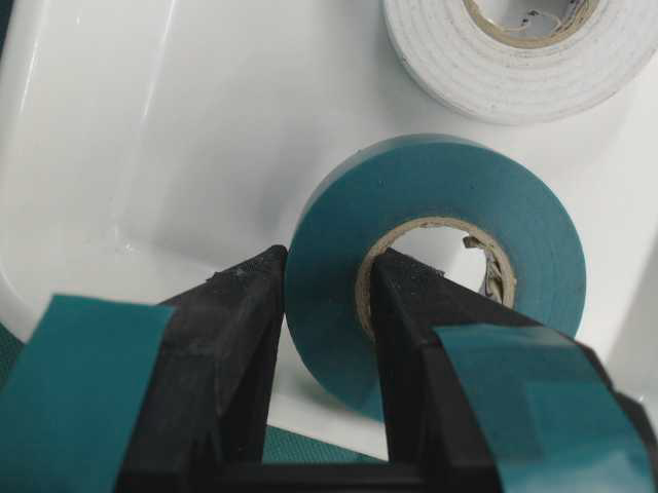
For the spot at pixel x=515, y=144 versus the spot at pixel x=402, y=174, the deeper object is the spot at pixel x=515, y=144.
Relative to the camera, the spot at pixel x=50, y=223 sits at a depth of 0.18m.
For the spot at pixel x=64, y=104 versus the spot at pixel x=490, y=182, closer to the camera is the spot at pixel x=490, y=182.
By my estimate, the spot at pixel x=154, y=277 is 0.14m from the camera.
